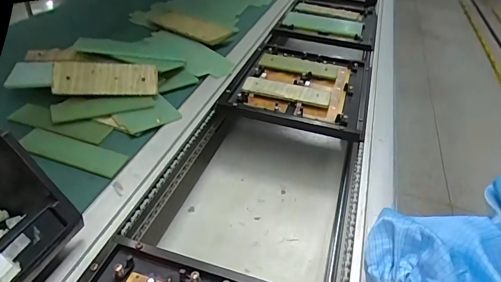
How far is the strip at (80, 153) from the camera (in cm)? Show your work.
Edges: (24, 136), (121, 168)
Real size ≈ 13.2 cm
Size in pixels = √((121 - 24)² + (168 - 136)²) = 102 px
Focal length ≈ 370 px
Depth = focal length · real size / size in pixels = 370 · 13.2 / 102 = 47.9 cm
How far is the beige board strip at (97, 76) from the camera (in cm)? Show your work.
Edges: (52, 78), (157, 78)
Real size ≈ 15.7 cm
Size in pixels = 157 - 52 = 105 px
Depth = focal length · real size / size in pixels = 370 · 15.7 / 105 = 55.3 cm
